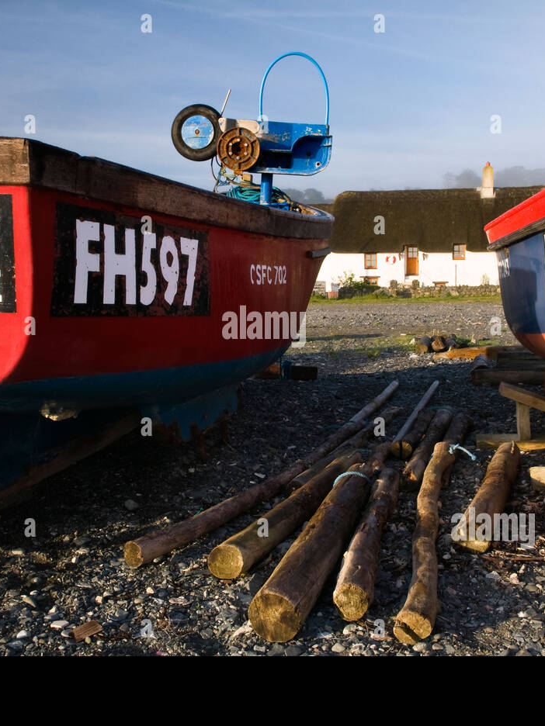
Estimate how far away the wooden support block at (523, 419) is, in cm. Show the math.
Edges: (521, 403), (523, 441)
Physical size ≈ 28.0 cm
Size in pixels = √((523 - 521)² + (441 - 403)²) = 38 px
Focal length ≈ 700 px
Depth = focal length · physical size / size in pixels = 700 · 28.0 / 38 = 515.8 cm
